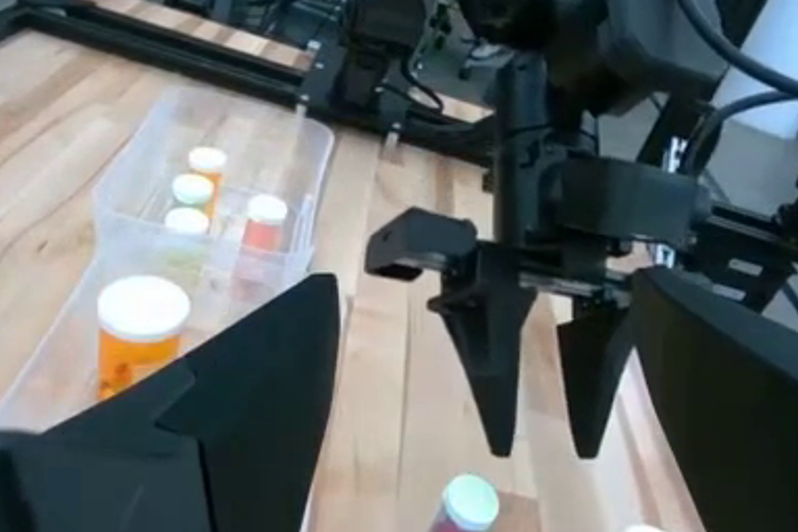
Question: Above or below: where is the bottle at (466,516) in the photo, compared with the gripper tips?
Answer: below

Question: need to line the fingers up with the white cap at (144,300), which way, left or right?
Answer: left

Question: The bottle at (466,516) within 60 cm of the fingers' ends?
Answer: yes

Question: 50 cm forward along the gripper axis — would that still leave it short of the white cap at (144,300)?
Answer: no

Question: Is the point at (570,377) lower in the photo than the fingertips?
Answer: yes

